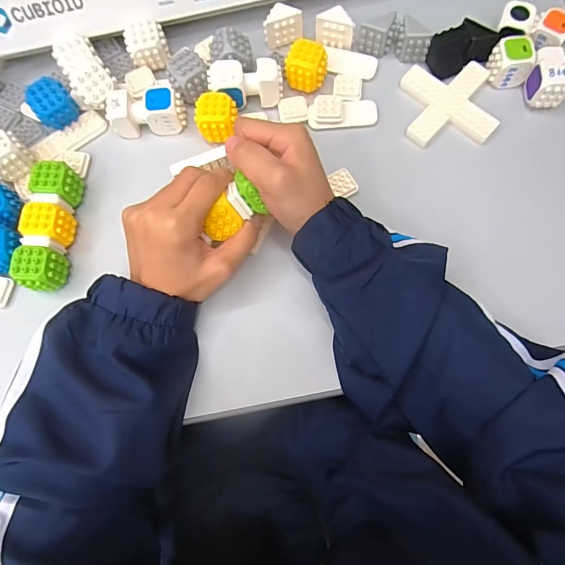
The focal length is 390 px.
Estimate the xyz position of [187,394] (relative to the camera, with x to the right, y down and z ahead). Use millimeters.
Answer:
(-81, 97, 325)

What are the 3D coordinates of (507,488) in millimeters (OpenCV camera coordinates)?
(150, 138, 236)

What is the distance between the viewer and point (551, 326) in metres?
0.329

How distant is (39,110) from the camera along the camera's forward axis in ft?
1.279

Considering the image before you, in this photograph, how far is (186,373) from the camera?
1.049ft

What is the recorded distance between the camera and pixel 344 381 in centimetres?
31.5

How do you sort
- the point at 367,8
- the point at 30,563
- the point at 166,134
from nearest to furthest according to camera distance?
the point at 30,563 < the point at 166,134 < the point at 367,8

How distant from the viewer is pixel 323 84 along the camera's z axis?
413 millimetres

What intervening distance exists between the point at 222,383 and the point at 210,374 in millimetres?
13

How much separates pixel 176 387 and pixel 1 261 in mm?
190

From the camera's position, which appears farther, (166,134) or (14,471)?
(166,134)

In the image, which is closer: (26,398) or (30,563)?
(30,563)

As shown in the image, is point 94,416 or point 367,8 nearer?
point 94,416

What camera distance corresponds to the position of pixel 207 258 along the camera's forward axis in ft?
1.003

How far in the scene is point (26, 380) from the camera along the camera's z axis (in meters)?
0.292

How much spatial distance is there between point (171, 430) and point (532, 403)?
0.884 ft

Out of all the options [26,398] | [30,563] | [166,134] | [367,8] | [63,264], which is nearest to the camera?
[30,563]

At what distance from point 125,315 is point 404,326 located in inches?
8.32

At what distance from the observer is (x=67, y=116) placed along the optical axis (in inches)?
15.82

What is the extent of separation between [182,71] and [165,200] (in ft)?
0.553

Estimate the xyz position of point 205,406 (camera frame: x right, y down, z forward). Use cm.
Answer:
(-6.6, 10.8, 32.5)

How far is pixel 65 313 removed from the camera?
11.99 inches

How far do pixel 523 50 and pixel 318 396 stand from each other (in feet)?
1.226
